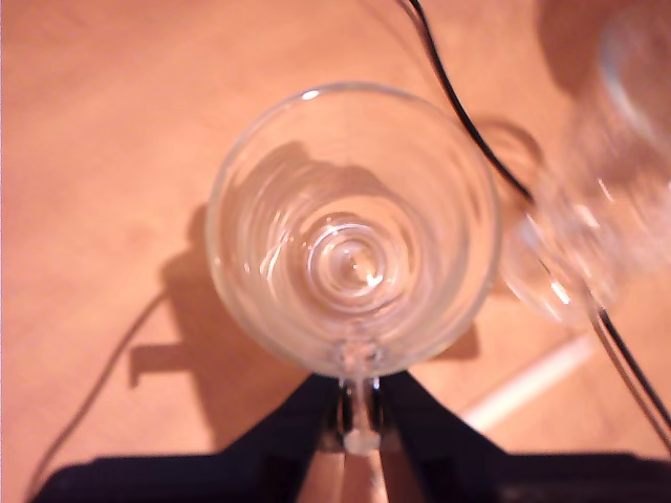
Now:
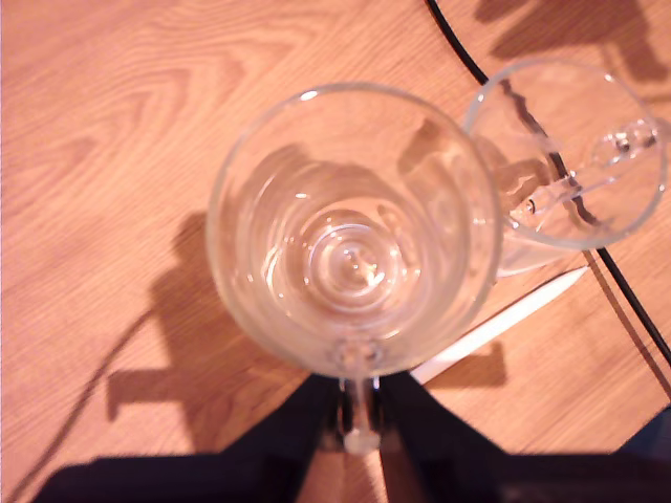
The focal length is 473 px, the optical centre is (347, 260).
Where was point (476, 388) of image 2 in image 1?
hidden
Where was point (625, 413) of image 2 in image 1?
hidden
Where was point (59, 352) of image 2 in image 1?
[128, 428]
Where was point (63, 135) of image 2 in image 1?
[125, 227]
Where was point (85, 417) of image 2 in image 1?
hidden
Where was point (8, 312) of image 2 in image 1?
[82, 392]
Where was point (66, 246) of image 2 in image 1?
[131, 330]
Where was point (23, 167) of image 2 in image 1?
[90, 257]
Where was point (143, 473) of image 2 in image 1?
on the gripper
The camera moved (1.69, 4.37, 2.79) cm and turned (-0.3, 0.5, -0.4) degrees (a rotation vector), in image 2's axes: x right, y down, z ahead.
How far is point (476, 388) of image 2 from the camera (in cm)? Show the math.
Match in image 1: hidden, so can't triangulate
Estimated depth ≈ 23.3 cm
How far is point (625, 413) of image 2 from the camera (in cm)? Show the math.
Match in image 1: hidden, so can't triangulate
Estimated depth ≈ 23.4 cm
